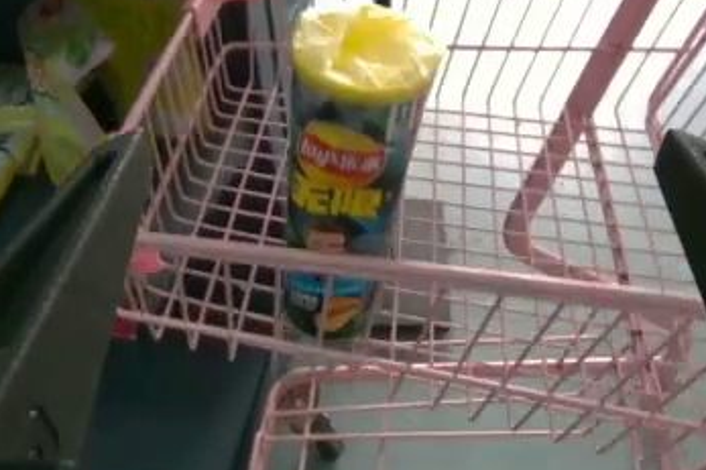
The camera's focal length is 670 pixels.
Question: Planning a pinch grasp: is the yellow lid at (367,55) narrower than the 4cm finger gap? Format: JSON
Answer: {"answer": false}

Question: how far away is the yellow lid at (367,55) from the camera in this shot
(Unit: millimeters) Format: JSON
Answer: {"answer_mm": 281}

